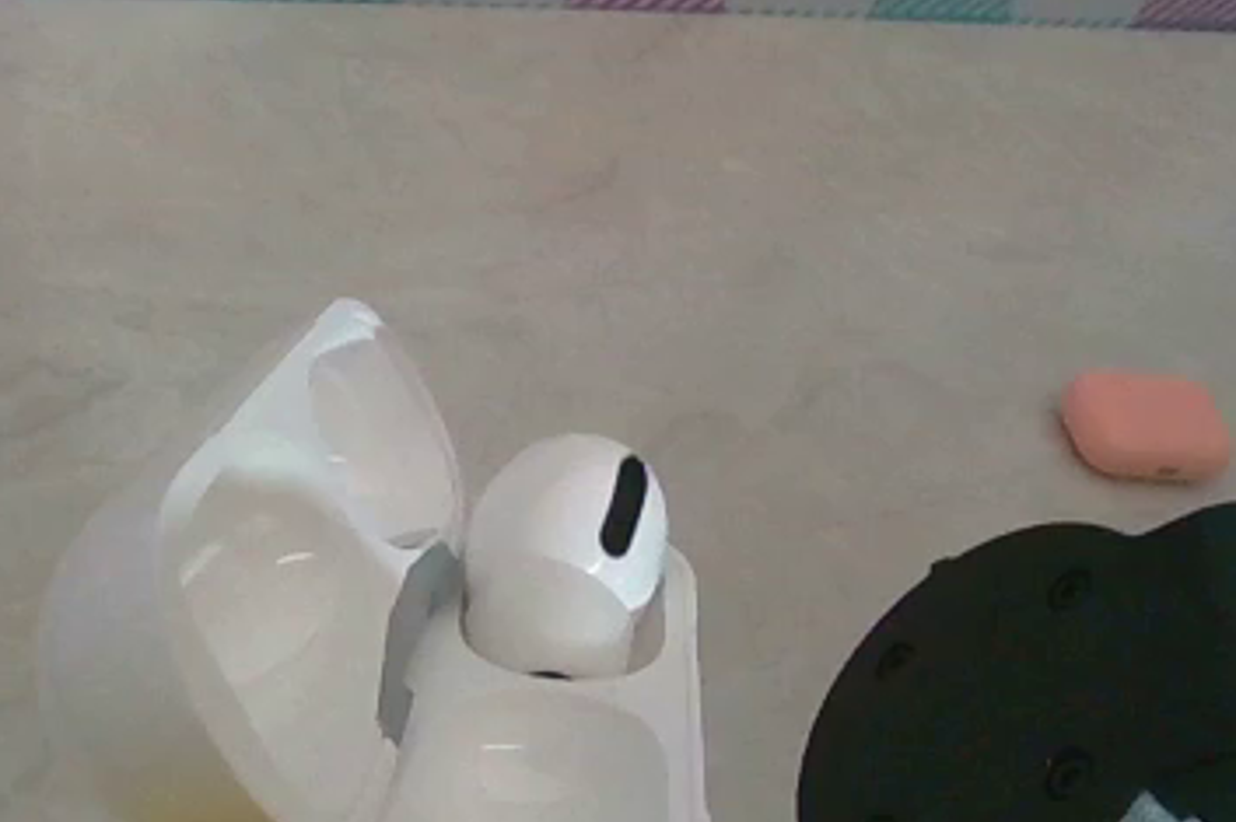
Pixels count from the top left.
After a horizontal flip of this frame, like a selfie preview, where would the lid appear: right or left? right
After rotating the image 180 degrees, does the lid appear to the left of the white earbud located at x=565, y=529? no
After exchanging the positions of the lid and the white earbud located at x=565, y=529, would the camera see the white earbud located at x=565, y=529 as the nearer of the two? yes
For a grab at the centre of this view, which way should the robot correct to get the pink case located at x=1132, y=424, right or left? right
